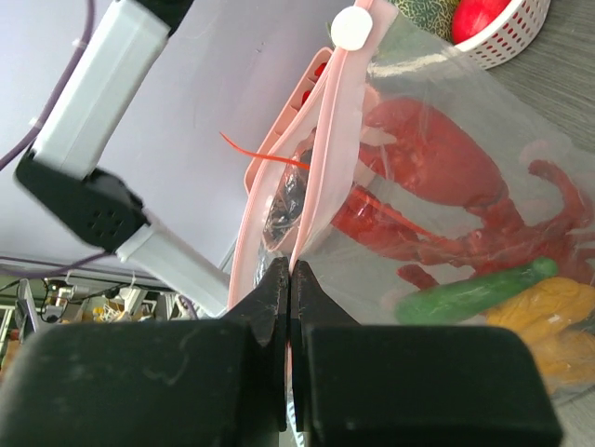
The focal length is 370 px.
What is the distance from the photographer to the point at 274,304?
9.4 cm

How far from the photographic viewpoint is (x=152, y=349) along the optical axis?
0.110 feet

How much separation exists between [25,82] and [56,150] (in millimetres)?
295

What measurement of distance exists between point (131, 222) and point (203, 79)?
336 mm

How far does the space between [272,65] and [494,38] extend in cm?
38.0

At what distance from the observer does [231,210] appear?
837 millimetres

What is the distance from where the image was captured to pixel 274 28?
0.610 metres

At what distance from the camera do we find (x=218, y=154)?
2.399ft

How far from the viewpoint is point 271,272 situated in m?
0.123

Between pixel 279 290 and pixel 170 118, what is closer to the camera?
pixel 279 290

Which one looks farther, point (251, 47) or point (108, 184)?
point (251, 47)

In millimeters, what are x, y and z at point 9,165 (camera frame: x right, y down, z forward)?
(-492, -98, 613)

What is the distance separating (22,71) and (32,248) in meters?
0.362

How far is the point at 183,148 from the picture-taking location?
69.8 cm

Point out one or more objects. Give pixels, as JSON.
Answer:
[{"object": "white slider", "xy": [351, 28]}, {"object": "pink zipper strip", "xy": [325, 158]}, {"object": "lobster", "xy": [438, 177]}]

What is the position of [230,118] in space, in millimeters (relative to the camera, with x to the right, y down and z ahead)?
(-131, -197, 690)

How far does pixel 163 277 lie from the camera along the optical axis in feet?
1.506

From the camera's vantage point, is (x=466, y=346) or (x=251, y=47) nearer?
(x=466, y=346)
